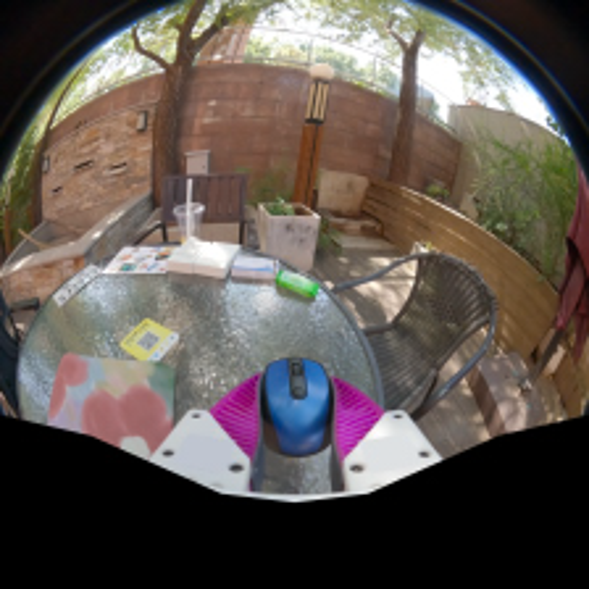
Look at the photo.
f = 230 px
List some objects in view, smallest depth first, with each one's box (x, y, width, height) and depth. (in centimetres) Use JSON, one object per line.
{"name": "yellow QR code card", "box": [121, 318, 58, 42], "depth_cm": 32.1}
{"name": "green plastic case", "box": [276, 271, 42, 26], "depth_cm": 48.8}
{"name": "clear plastic cup", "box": [174, 202, 31, 43], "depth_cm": 54.5}
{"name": "black wicker chair", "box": [331, 252, 166, 169], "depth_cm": 76.0}
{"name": "brown slatted chair", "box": [134, 174, 113, 71], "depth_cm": 111.1}
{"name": "wooden lamp post", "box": [292, 63, 42, 145], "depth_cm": 158.4}
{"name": "white square planter", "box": [258, 202, 63, 69], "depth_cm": 176.9}

